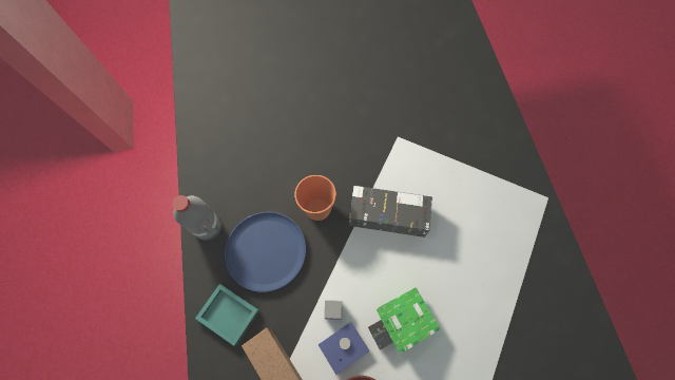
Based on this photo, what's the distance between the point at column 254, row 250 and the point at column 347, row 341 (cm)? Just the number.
28
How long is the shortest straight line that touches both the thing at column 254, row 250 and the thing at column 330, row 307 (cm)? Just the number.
8
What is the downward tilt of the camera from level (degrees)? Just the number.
68
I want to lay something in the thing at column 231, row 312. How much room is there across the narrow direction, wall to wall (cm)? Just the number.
6
